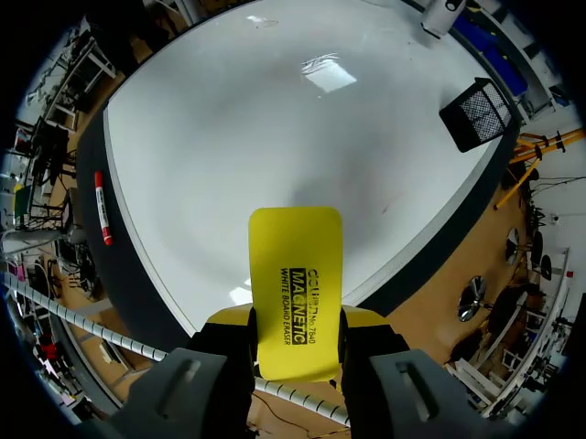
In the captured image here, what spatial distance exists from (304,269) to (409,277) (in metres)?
0.17

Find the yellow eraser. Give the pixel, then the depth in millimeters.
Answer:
(296,265), 90 millimeters

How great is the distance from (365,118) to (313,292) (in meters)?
0.20

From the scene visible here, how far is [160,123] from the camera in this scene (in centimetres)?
19.8

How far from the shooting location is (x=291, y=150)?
195 mm

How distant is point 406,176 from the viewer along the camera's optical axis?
19.3 centimetres

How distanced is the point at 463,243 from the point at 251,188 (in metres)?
0.29

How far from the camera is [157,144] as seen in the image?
19.7cm

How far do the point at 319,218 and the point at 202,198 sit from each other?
0.512 feet

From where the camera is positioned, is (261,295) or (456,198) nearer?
(261,295)

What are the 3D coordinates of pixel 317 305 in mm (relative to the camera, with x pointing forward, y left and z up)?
(88, -9, -40)

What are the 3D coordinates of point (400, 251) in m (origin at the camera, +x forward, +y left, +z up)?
(0.193, -0.115, -0.031)

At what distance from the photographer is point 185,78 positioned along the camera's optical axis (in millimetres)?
199

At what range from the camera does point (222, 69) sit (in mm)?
198

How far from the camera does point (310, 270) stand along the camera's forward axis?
9.0 centimetres

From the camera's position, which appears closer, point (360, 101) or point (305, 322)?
point (305, 322)

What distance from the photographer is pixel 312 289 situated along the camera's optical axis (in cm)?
8.9
